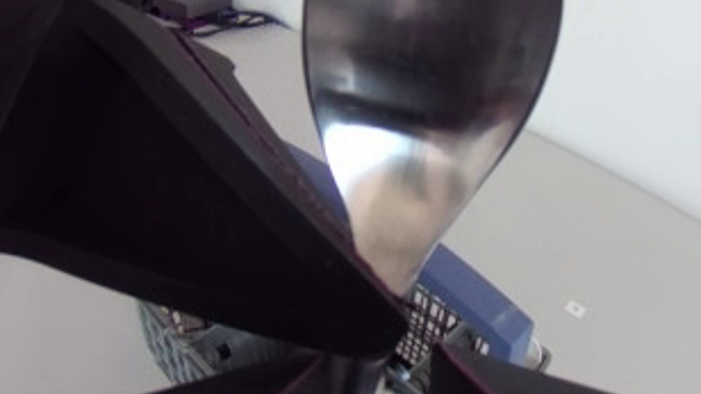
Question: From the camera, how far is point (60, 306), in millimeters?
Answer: 430 mm

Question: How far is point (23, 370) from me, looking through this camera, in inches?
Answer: 14.6 in

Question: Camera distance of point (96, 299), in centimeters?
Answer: 44.0 cm

